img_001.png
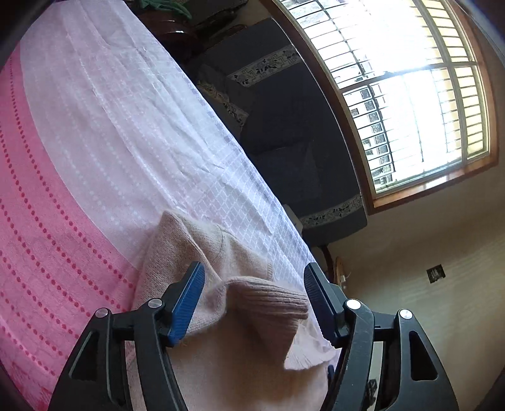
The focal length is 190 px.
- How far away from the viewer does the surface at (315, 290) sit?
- Approximately 9.2 cm.
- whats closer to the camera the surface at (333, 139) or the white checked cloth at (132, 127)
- The white checked cloth at (132, 127).
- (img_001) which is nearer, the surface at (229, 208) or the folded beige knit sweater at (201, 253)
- The folded beige knit sweater at (201, 253).
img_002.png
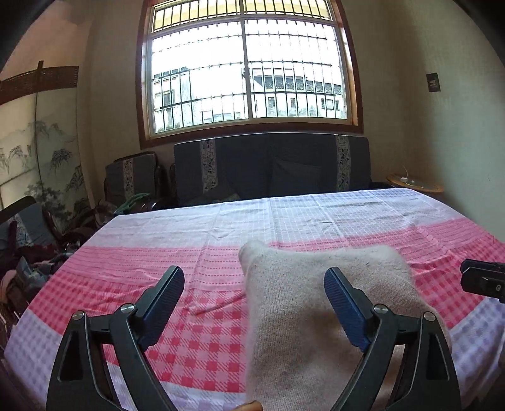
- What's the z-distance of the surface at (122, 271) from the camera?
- Approximately 31.7 cm.
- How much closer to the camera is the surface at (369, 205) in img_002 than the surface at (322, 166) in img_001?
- 52.9 cm.
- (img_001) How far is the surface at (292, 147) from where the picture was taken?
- Approximately 97.7 cm.
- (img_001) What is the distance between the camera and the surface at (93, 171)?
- Approximately 11.2 cm.
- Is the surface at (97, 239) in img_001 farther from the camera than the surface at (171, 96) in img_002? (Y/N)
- N.
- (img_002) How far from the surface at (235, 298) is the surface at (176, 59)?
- Approximately 205.4 cm.
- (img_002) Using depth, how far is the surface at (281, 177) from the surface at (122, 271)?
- Approximately 111.0 cm.
